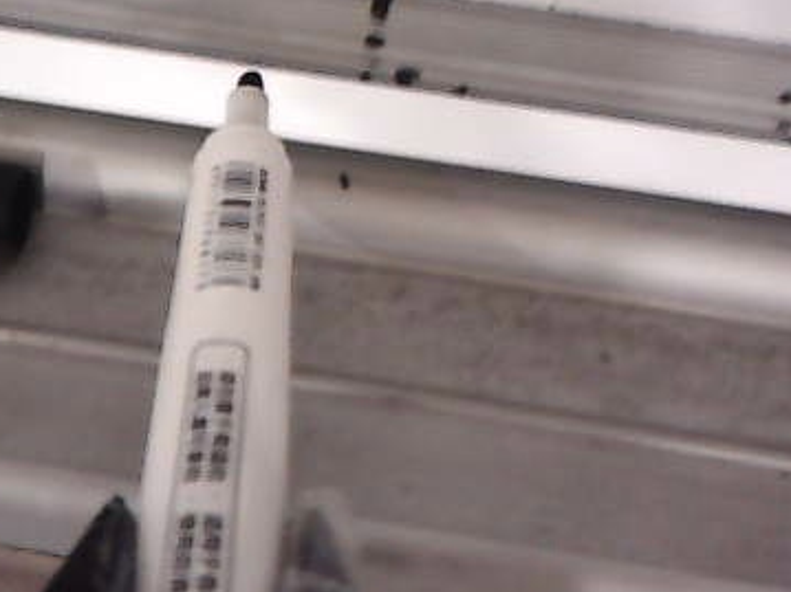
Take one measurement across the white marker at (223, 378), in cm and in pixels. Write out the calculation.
Actual span ≈ 1.4 cm
Opposite edges: (159, 373), (286, 383)
Apparent span = √((286 − 159)² + (383 − 373)²) = 127 px
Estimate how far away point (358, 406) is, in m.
0.142
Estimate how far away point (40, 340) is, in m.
0.146
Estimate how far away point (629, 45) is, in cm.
15.1
